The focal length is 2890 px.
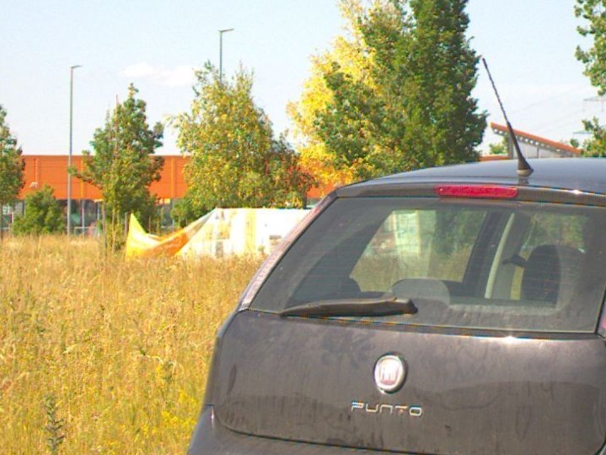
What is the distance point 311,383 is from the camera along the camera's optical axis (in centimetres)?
723

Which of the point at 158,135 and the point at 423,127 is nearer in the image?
the point at 423,127

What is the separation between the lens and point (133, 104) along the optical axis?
7830 cm

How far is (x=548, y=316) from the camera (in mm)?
7050

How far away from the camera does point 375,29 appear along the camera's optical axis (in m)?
74.7

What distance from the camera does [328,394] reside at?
7.29 meters

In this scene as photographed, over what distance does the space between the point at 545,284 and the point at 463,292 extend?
1.65m

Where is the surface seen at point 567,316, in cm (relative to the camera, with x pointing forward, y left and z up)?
(712, -65, -22)

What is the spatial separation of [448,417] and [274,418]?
0.55 m

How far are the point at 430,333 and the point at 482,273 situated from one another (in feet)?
5.74

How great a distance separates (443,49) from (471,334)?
49.3 meters

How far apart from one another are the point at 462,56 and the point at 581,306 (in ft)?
161

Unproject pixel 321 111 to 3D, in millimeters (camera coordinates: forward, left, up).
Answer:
(74856, -483, 3007)

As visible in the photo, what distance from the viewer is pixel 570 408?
6.97 metres

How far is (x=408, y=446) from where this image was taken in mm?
7140

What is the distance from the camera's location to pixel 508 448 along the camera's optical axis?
6.91 meters

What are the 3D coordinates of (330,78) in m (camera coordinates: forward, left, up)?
(74.28, -0.72, 3.82)

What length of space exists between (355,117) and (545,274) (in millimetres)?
56292

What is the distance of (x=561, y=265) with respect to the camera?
7.31 meters
